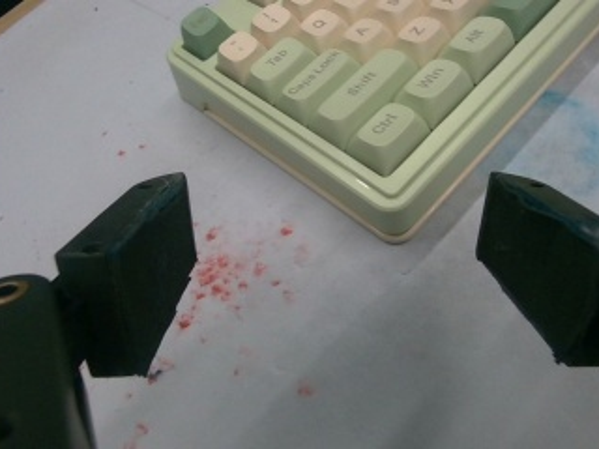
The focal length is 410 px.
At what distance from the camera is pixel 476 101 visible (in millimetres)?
131

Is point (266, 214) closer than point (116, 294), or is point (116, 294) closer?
point (116, 294)

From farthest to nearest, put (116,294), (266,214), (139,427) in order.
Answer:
(266,214)
(139,427)
(116,294)

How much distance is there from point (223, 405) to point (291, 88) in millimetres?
111

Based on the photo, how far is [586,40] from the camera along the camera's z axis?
15.0 cm

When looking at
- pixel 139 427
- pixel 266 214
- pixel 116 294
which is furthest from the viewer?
pixel 266 214

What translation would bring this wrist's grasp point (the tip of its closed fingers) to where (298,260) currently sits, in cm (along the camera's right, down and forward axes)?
(-1.0, 1.8, 4.1)

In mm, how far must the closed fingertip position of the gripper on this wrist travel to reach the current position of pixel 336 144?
39

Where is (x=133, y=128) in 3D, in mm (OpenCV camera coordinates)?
(-88, -51, 220)

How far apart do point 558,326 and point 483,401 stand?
0.041m

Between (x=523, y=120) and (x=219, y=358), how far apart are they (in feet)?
0.454

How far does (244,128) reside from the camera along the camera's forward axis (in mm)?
173

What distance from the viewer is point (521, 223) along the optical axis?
0.285 feet

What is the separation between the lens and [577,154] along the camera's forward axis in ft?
0.439

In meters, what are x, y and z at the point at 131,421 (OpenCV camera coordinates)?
(-0.056, 0.066, 0.137)

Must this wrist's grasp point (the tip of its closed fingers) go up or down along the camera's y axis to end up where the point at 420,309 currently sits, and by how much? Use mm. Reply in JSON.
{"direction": "down", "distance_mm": 31}

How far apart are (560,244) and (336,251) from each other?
79 millimetres

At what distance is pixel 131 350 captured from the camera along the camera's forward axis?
0.077m

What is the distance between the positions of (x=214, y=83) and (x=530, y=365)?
154 millimetres

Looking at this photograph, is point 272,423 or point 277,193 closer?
point 272,423

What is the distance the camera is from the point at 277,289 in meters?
0.145

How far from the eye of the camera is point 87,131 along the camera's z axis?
0.232 metres

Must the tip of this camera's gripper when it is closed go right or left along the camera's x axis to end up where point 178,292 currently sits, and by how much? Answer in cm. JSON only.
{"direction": "left", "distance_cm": 3.8}

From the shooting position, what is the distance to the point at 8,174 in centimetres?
23.3

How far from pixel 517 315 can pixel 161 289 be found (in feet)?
0.322

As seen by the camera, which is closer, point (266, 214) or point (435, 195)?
point (435, 195)

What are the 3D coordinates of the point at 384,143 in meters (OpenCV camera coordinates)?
(0.026, -0.025, 0.125)
